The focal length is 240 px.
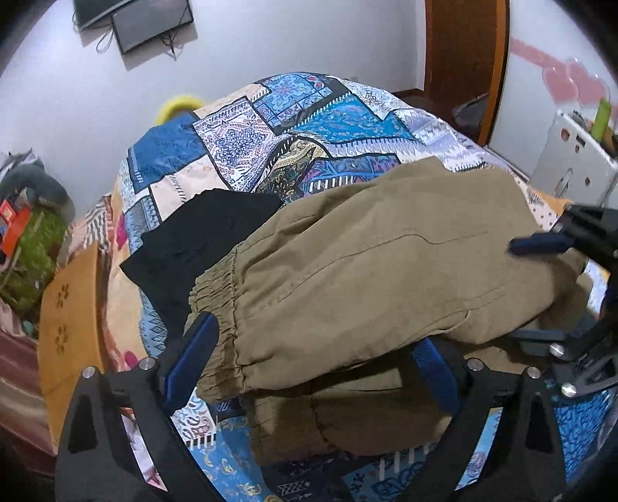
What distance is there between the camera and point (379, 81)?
1600 millimetres

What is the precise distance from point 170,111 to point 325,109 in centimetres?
103.2

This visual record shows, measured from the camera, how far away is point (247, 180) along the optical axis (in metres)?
0.460

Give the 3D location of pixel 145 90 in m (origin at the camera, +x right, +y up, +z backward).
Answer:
(-0.876, 0.847, -0.817)

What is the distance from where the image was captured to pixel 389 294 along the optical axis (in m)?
0.106

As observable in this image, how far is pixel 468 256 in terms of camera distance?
10.9 centimetres

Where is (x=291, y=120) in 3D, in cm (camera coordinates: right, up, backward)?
(-4.7, 32.8, -54.2)

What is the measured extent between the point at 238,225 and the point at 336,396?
12.12 inches

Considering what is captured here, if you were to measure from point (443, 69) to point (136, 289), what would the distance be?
251.4 centimetres

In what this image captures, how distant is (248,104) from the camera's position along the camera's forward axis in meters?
0.554

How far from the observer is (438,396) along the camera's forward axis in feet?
0.219

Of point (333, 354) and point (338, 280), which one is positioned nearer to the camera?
point (333, 354)

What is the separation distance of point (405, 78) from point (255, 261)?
7.960ft

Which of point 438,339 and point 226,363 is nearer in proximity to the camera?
point 438,339

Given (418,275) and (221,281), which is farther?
(221,281)

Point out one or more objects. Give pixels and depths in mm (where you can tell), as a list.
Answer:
- brown door (464, 46)
- wooden board (73, 309)
- white box (572, 162)
- black garment (201, 239): 369 mm
- blue patchwork bedcover (294, 128)

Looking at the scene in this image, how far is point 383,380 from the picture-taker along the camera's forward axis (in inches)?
4.45

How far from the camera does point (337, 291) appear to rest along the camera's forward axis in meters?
0.118
